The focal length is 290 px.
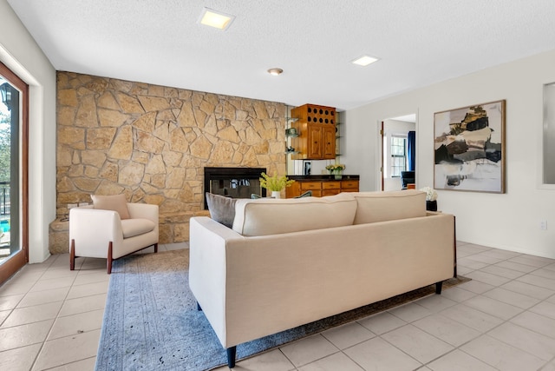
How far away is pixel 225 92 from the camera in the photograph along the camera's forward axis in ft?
16.3

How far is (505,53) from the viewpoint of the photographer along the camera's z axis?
338cm

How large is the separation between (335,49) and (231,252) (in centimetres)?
277

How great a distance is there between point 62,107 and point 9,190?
5.41 feet

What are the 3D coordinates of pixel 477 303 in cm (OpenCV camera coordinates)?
(152, 90, 219)

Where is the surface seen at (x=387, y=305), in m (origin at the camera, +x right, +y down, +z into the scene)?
(0.83, 0.90, 2.18)

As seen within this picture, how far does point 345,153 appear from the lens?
21.1ft

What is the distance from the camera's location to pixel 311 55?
134 inches

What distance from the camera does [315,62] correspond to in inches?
144

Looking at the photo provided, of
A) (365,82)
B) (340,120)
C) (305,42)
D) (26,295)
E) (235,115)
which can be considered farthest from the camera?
(340,120)

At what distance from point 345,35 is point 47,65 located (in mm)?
3572

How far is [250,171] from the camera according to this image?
5.42m

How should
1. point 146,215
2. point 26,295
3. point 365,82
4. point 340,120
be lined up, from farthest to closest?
point 340,120 → point 365,82 → point 146,215 → point 26,295

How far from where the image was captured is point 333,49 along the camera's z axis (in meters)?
3.24

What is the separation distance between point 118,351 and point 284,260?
106 cm

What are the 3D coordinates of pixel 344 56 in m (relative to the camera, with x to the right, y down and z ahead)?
(0.81, -1.54, 3.46)

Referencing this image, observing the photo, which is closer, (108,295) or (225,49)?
(108,295)

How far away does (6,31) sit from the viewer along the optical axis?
235 cm

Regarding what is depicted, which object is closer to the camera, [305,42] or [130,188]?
[305,42]

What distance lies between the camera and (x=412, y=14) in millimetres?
2533

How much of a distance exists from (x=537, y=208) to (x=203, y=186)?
4.68 m

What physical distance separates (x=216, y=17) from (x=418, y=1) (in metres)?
1.72
